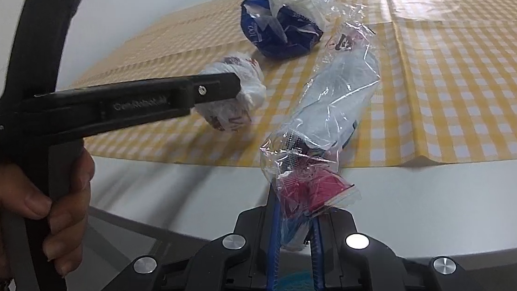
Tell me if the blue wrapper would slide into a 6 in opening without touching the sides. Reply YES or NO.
YES
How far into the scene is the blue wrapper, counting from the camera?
13.5 in
